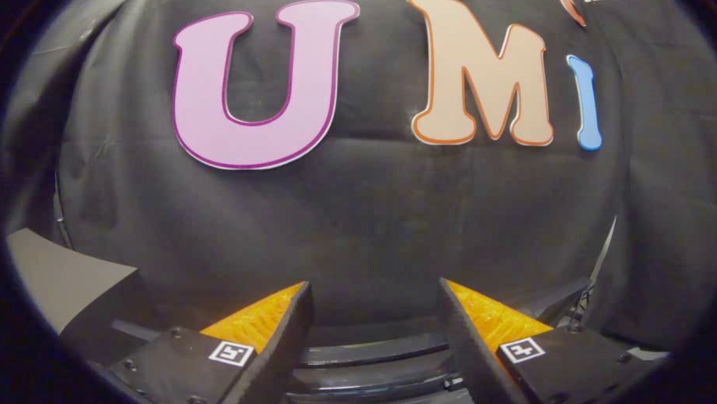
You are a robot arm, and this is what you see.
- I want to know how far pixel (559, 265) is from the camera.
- Somewhere near 0.451 m.
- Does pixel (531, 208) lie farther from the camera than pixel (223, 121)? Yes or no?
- yes
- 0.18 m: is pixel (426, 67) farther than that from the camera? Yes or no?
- yes
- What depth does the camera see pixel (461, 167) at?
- 0.368 m.
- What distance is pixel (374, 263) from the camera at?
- About 0.381 m from the camera.
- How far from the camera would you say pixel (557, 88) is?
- I'd say 0.369 m.
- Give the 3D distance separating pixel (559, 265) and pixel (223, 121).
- Approximately 0.743 m.
